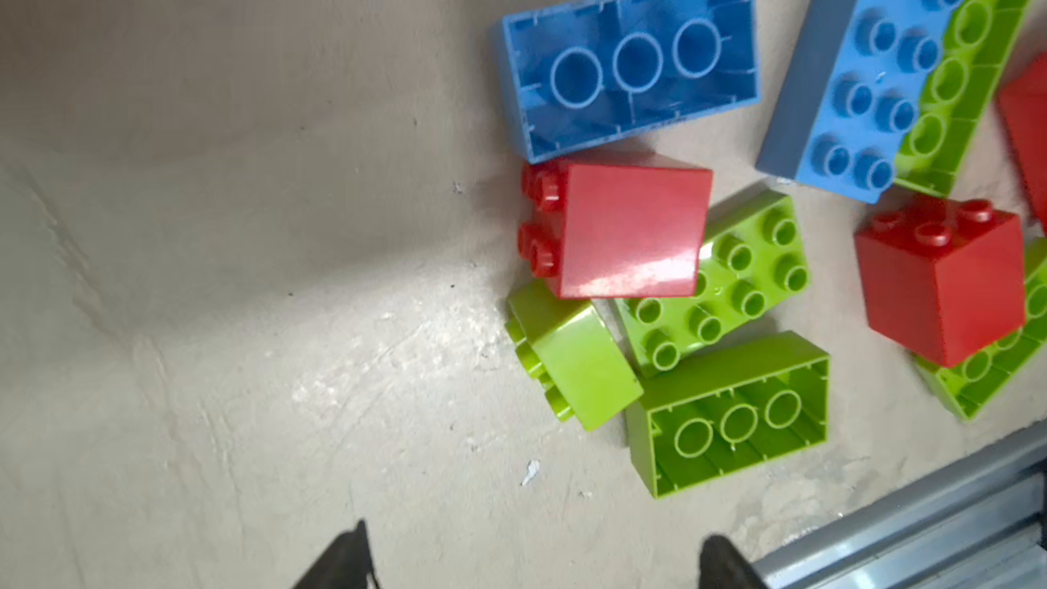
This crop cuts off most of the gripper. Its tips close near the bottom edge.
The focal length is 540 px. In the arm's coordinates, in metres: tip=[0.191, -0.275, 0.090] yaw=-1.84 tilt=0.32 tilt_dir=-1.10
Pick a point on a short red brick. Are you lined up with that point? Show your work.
Short red brick: pixel (619, 226)
Going straight down, the gripper lands at: (468, 372)
Gap right in the image ≈ 0.034 m
Gap up in the image ≈ 0.048 m
Image right, in the arm's axes = (cos(yaw), sin(yaw)) = (cos(-1.84), sin(-1.84)) = (-0.266, -0.964)
Image up, in the arm's axes = (-sin(yaw), cos(yaw)) = (0.964, -0.266)
Move = gap right × image right + gap up × image up = 0.034 × (-0.266, -0.964) + 0.048 × (0.964, -0.266) = (0.037, -0.046) m
Target = tip + move = (0.191, -0.275) + (0.037, -0.046) = (0.228, -0.321) m
Length of the move = √(0.037² + (-0.046)²) = 0.059 m
Lined up (within 0.02 m)? 0.059 ≥ 0.02, so no
